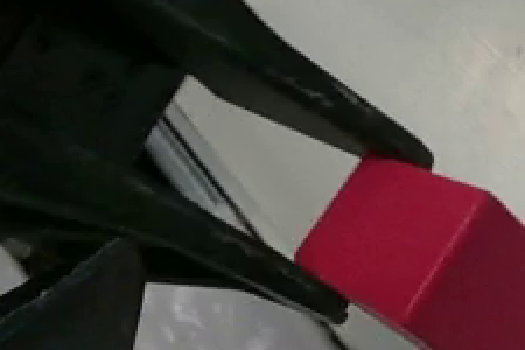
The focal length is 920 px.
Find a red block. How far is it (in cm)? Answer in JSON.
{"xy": [414, 246], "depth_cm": 17.6}
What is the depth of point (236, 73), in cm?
20.7
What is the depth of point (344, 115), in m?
0.200
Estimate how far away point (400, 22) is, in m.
0.523
